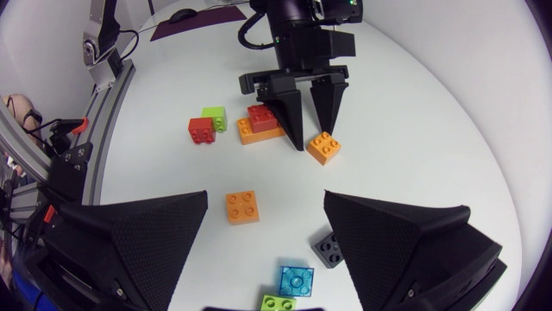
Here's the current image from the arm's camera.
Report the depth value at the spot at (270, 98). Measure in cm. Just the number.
22.0
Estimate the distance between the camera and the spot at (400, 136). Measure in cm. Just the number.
28.3
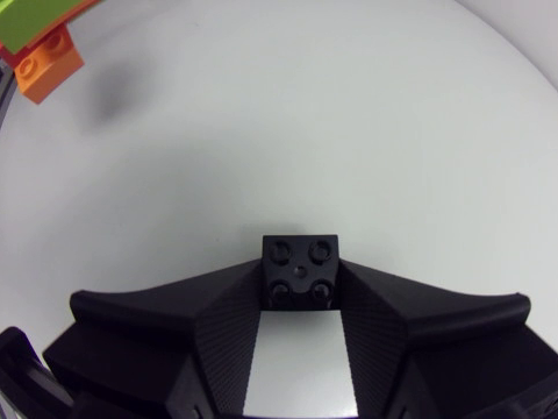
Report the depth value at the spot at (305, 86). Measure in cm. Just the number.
19.0
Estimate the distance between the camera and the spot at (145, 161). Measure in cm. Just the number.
16.3
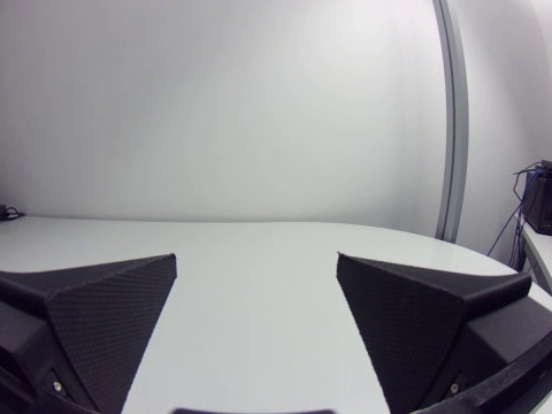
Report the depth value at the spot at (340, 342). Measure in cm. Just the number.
29.5
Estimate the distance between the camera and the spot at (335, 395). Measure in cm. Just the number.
21.4
